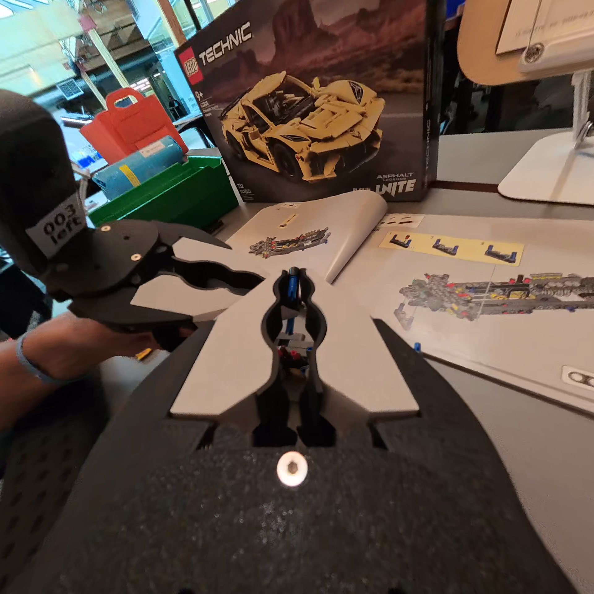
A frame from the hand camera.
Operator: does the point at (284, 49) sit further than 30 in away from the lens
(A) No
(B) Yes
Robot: A
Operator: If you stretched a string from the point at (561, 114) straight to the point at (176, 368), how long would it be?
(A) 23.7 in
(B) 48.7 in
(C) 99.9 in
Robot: C
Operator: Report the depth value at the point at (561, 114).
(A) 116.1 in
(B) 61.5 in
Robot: B
